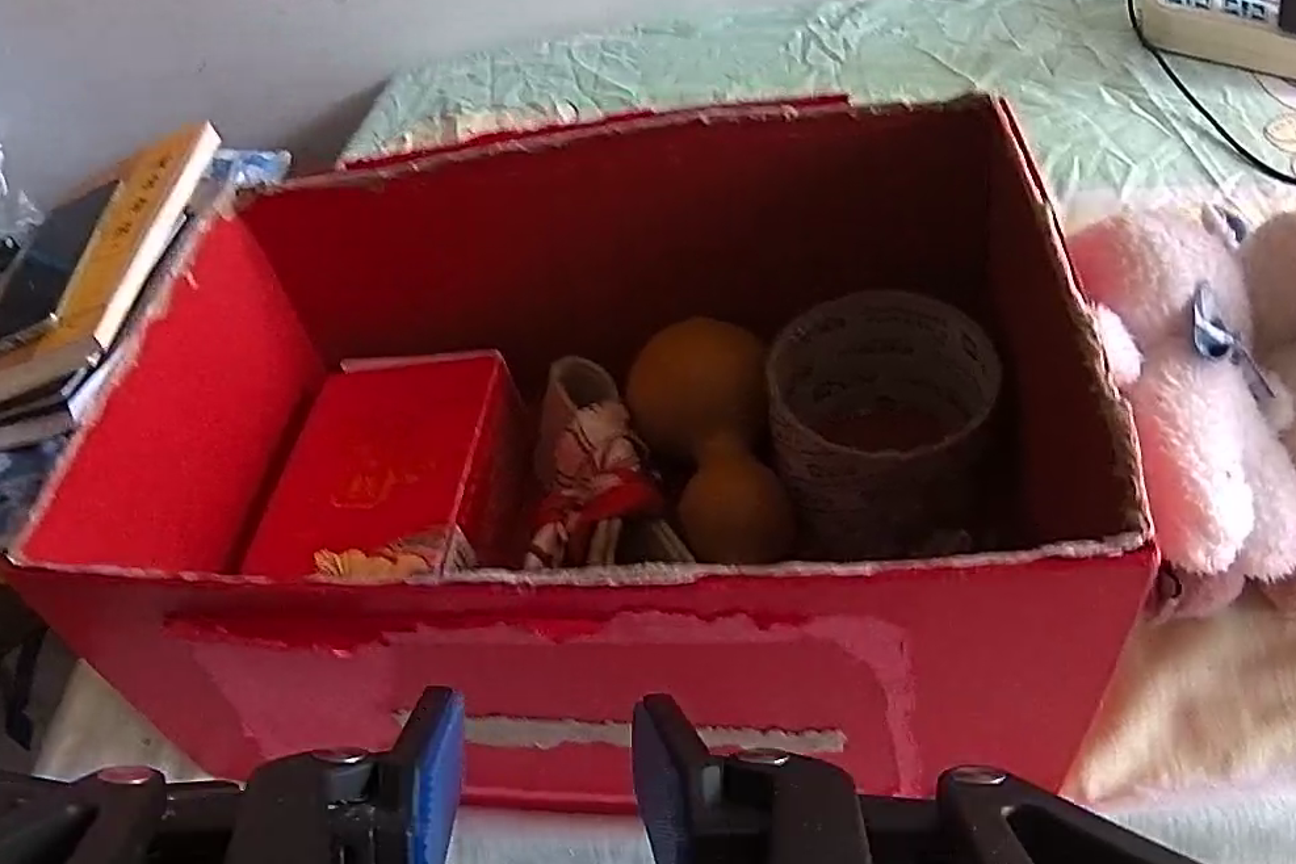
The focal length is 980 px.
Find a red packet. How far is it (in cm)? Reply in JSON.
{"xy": [378, 465], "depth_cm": 31.6}
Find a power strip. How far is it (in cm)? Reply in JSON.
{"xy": [1252, 19], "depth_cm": 40.7}
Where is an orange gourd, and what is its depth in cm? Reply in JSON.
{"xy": [713, 432], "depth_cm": 29.7}
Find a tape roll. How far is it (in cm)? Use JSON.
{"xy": [884, 399], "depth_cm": 32.1}
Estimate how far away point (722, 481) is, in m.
0.286
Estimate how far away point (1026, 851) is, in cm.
7.6
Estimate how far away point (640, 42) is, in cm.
57.8
